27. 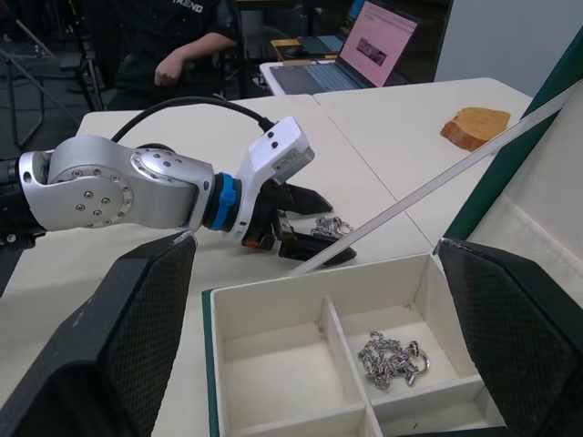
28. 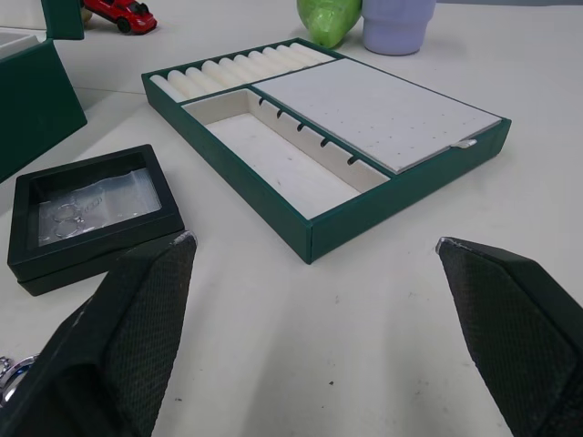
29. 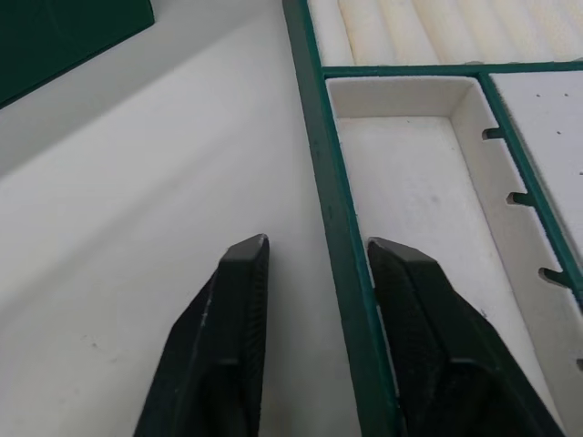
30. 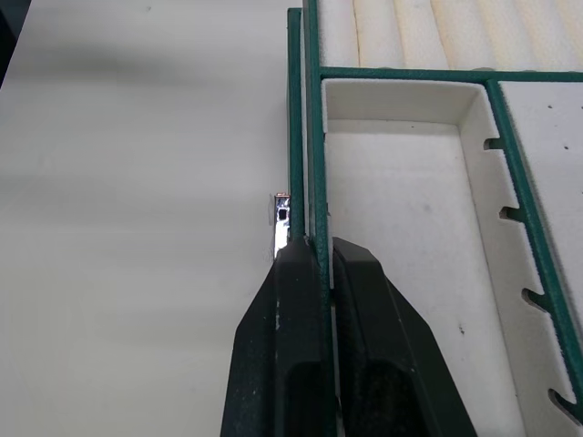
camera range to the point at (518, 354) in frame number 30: 10.0 cm.
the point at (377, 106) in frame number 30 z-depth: 13.0 cm.
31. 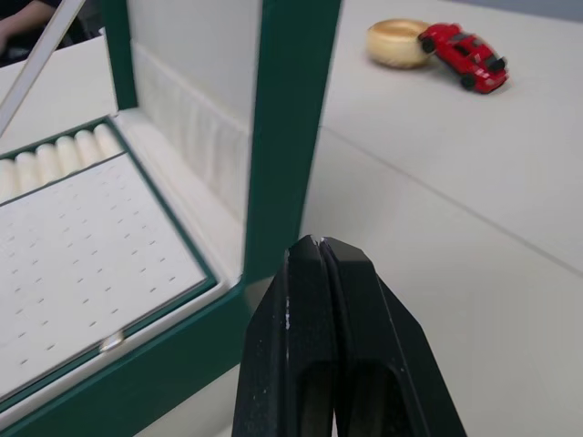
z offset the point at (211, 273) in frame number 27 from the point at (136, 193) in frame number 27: 6.9 cm.
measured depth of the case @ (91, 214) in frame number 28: 17.6 cm.
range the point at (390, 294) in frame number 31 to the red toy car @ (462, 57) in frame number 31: 37.8 cm.
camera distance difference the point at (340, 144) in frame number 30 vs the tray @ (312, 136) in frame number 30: 2.6 cm.
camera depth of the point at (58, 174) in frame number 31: 23.9 cm.
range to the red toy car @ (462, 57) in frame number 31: 36.3 cm.
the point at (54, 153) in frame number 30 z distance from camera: 20.1 cm.
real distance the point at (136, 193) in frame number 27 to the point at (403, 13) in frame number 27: 96.5 cm.
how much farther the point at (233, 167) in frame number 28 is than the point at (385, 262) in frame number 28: 2.7 cm.
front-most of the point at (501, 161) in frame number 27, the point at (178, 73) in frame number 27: The point at (501, 161) in frame number 27.
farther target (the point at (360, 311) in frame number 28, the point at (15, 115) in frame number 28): The point at (15, 115) in frame number 28.
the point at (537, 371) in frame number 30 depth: 9.3 cm.
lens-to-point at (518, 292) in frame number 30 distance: 10.1 cm.
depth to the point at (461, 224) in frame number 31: 24.7 cm.
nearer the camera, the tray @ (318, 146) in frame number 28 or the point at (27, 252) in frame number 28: The point at (27, 252) in frame number 28.
